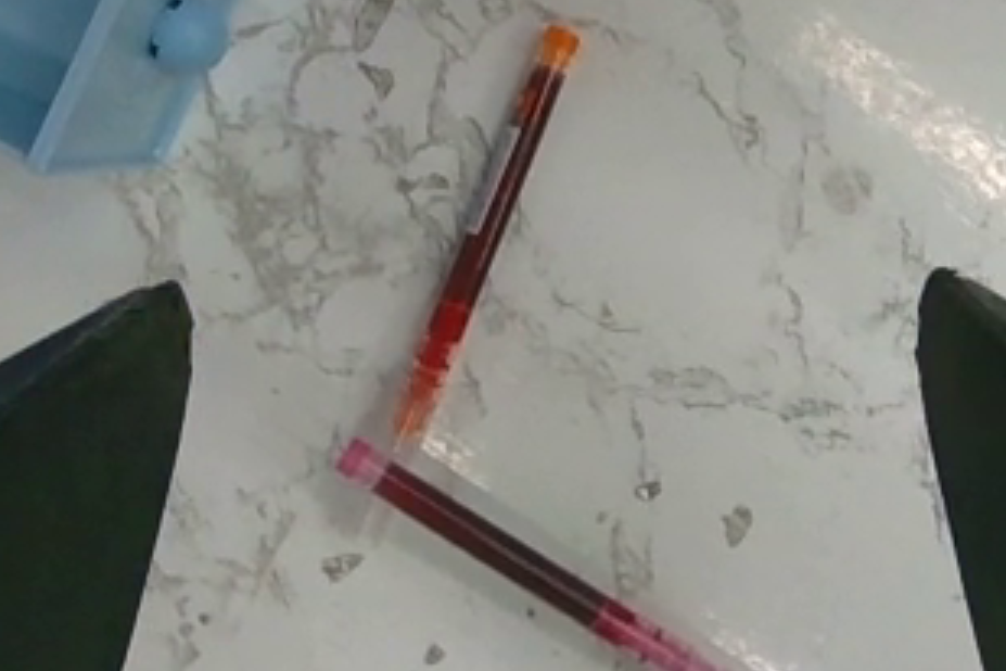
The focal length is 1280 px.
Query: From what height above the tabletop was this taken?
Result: Approximately 13.4 in.
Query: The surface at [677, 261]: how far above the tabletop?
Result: Approximately 0.0 in.
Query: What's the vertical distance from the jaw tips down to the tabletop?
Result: Approximately 7.5 in.
